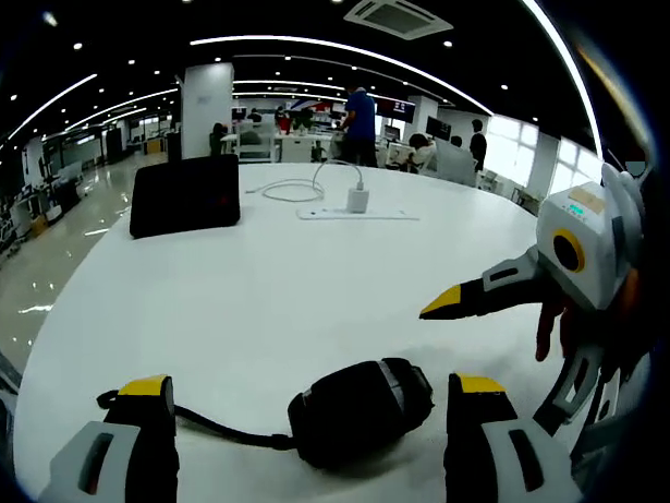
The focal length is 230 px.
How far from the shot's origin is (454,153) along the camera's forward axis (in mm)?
1464

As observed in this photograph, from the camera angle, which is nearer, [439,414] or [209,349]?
[439,414]

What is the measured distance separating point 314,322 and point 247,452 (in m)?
0.147

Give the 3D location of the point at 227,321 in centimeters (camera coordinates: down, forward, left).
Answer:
(7.2, 21.6, 11.3)

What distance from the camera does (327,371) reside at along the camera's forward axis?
0.187 meters

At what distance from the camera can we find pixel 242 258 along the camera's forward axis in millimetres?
317

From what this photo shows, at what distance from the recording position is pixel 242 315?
0.744 feet

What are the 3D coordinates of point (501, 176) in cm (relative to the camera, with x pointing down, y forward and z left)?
(-180.7, 416.9, -388.9)

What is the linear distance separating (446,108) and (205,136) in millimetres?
6668

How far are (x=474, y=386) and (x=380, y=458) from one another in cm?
10.7

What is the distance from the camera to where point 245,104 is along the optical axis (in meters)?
5.096

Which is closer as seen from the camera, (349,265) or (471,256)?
(349,265)

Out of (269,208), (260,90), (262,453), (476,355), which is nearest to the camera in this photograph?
(262,453)

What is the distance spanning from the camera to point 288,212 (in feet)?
1.563

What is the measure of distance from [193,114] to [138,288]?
17.614 feet

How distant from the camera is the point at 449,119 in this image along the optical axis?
5543mm

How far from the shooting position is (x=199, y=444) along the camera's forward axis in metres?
0.105
